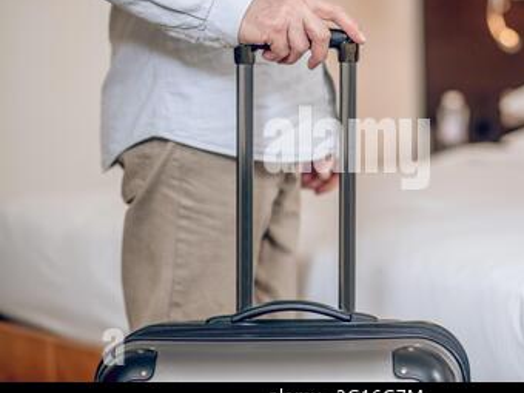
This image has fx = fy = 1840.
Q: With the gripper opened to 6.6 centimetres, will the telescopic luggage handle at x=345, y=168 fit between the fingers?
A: no
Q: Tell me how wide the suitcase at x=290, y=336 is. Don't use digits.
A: thirty-six centimetres
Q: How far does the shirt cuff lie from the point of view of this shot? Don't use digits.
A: two hundred three centimetres
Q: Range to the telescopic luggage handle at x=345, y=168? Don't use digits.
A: two hundred three centimetres
